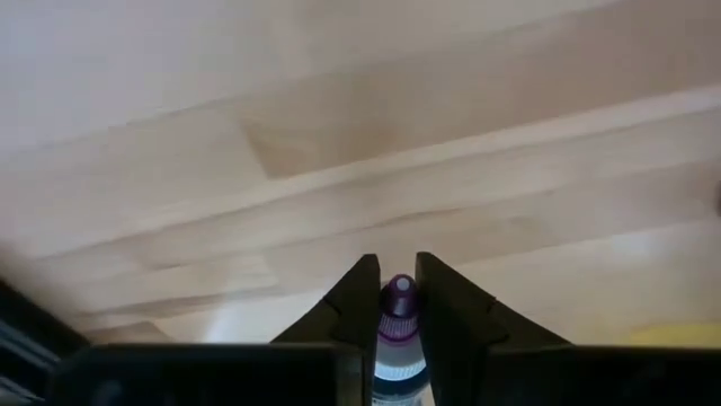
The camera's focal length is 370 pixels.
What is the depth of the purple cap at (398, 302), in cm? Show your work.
Physical size ≈ 1.9 cm
Edge pixels: (398, 275), (398, 341)
Size in the image = 341 − 275 = 66 px
Distance = focal length × physical size ÷ size in the image = 370 × 1.9 ÷ 66 = 10.7 cm
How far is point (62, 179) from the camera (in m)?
0.19
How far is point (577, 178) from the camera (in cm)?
20.6
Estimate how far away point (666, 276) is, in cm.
27.2
